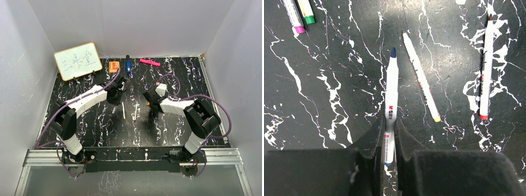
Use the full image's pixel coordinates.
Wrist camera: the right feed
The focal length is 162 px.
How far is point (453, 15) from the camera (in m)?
0.177
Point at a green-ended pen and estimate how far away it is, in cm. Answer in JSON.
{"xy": [306, 11], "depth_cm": 17.1}
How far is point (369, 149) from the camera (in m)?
0.075
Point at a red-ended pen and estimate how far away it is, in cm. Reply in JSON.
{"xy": [485, 67], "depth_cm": 19.4}
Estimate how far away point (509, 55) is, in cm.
19.5
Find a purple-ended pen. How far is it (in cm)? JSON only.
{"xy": [294, 17], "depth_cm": 17.6}
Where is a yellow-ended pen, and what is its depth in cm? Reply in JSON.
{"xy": [421, 78], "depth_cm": 20.6}
